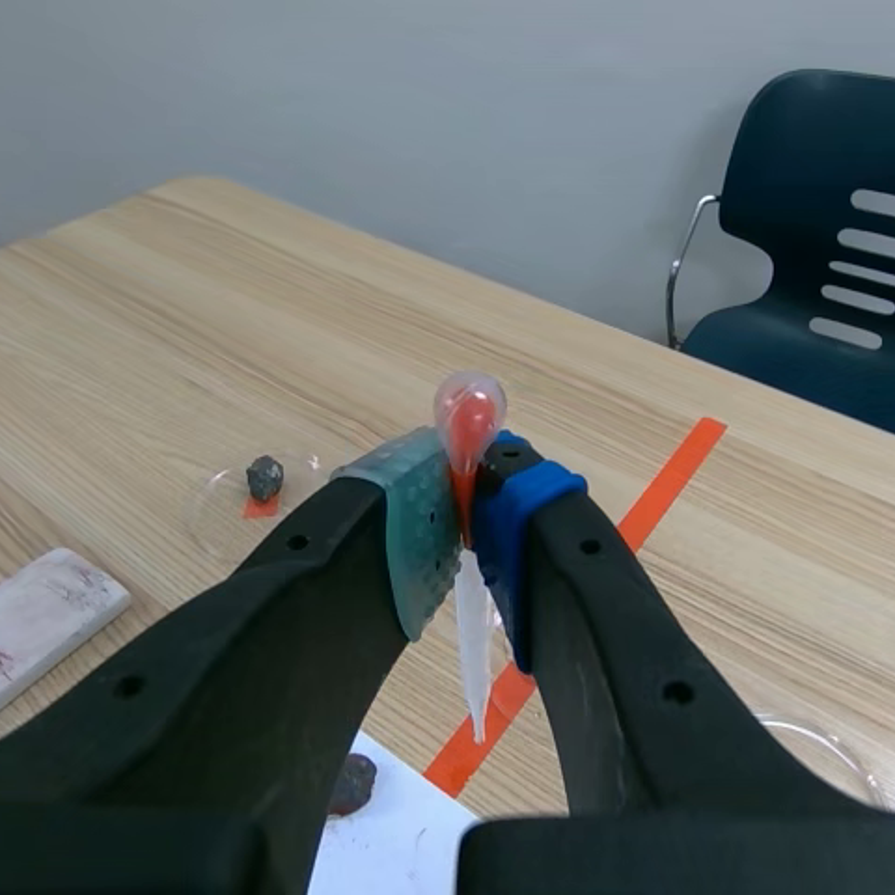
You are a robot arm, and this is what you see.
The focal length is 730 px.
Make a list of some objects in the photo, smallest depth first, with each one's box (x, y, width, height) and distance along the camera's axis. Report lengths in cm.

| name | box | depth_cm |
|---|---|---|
| dark rock | [328, 753, 49, 64] | 32.8 |
| red tape strip | [425, 420, 300, 378] | 35.2 |
| clear glass dish | [186, 449, 146, 120] | 45.8 |
| dark rock | [246, 455, 37, 47] | 46.7 |

